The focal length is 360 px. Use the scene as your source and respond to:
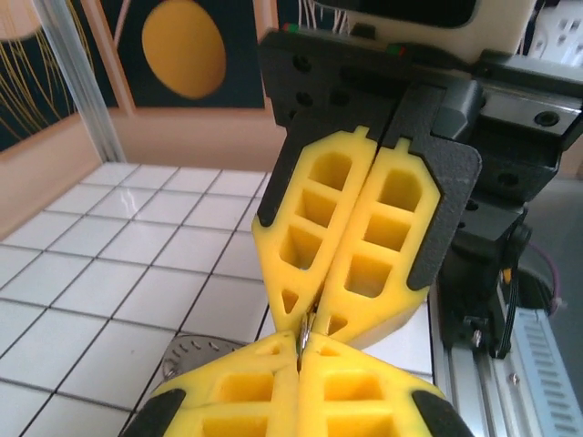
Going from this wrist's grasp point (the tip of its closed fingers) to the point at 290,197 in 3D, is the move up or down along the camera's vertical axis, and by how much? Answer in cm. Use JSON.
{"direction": "up", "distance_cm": 4.1}

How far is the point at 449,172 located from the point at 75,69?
2.908ft

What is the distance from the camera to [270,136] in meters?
0.769

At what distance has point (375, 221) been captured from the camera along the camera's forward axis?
0.100m

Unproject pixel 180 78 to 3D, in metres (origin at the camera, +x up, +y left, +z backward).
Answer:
(0.294, 0.226, -0.743)

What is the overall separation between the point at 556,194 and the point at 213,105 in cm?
66.9

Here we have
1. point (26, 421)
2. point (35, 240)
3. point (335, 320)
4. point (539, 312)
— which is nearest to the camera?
point (335, 320)

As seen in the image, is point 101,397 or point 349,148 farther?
point 101,397

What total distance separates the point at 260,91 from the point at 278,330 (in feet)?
2.253

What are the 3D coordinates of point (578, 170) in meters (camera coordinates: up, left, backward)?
(0.091, -0.526, -0.649)

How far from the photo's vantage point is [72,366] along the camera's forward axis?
0.416 meters

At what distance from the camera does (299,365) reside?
0.074 meters

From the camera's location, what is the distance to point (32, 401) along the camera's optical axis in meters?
0.385

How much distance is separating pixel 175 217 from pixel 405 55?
58.8cm

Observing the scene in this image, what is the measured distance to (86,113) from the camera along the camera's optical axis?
812 millimetres

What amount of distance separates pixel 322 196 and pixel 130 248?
550mm

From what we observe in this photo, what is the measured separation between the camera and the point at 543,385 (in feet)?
1.186

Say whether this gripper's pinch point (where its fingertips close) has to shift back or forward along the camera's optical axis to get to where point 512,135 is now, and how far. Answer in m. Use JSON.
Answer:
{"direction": "forward", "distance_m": 0.025}

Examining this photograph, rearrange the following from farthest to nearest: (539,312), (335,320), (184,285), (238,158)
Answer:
1. (238,158)
2. (184,285)
3. (539,312)
4. (335,320)

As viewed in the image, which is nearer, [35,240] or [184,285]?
[184,285]

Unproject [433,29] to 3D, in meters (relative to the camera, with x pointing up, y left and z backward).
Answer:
(0.055, -0.041, -0.103)

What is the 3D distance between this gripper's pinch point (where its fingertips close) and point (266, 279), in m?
0.021

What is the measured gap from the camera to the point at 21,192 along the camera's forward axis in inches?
27.14

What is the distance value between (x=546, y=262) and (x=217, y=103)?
646mm

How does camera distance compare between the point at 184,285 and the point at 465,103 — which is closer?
the point at 465,103

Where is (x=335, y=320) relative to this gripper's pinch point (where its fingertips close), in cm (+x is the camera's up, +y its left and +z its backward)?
(0.7, -1.1, -0.4)

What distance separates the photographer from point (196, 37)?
0.685 meters
